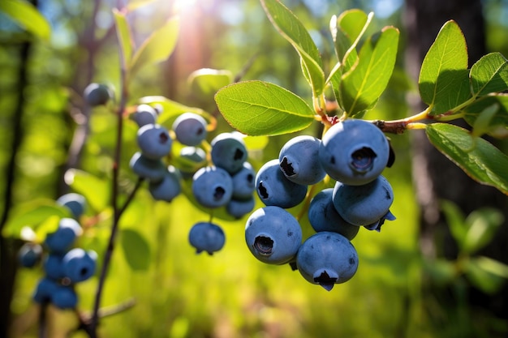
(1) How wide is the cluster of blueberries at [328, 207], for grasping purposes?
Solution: 2.8 centimeters.
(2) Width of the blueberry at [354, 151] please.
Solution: 1.3 centimeters.
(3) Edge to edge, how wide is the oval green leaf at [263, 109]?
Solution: 1.2 centimeters.
